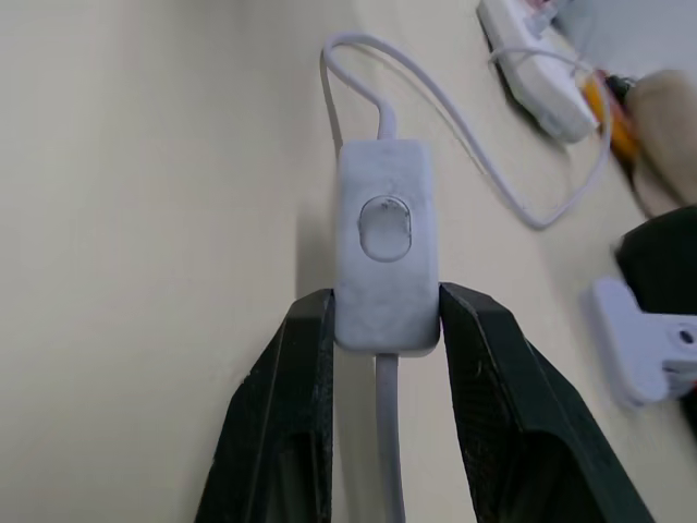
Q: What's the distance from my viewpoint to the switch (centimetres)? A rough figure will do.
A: 10 cm
